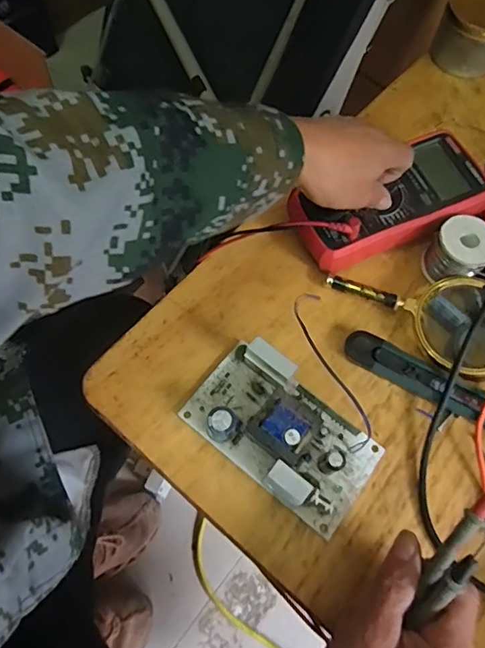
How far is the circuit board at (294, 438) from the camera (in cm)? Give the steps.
Opposite edges: (211, 371), (359, 494)
True size ≈ 15.0 cm
Apparent size = √((359 − 211)² + (494 − 371)²) = 192 px
Focal length ≈ 510 px
Depth = focal length × true size / apparent size = 510 × 15.0 / 192 = 39.8 cm
